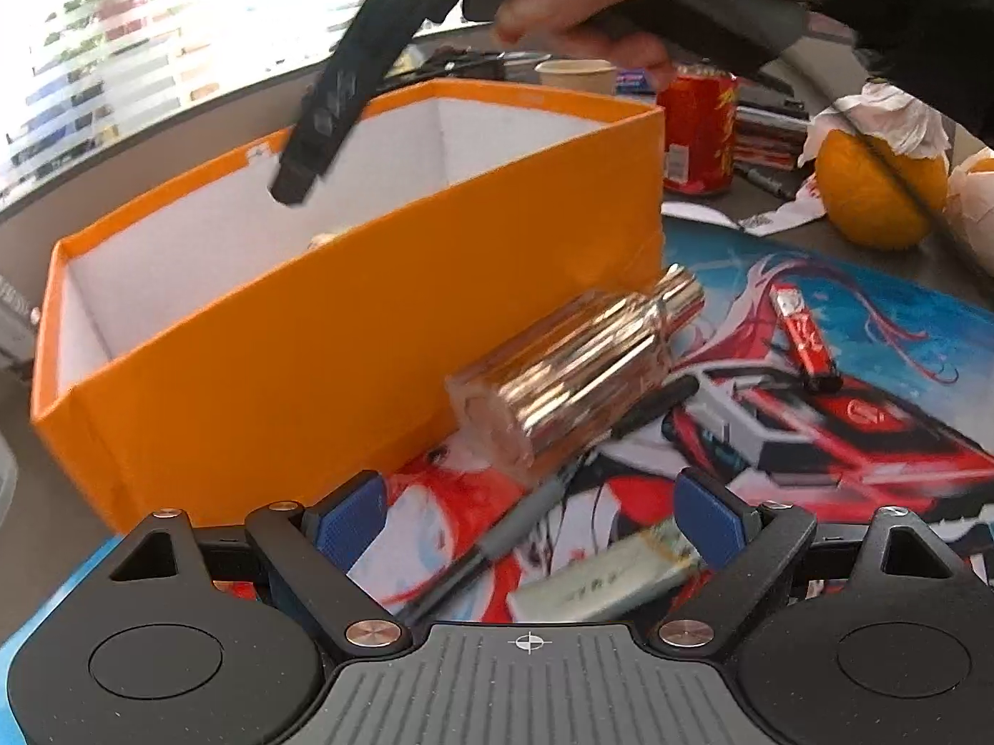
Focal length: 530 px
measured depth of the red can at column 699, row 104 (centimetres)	35
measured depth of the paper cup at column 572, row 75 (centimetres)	41
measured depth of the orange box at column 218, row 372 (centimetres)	14
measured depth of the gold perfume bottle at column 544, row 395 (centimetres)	18
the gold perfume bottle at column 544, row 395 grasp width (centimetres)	5
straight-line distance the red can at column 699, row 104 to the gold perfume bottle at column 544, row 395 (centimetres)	28
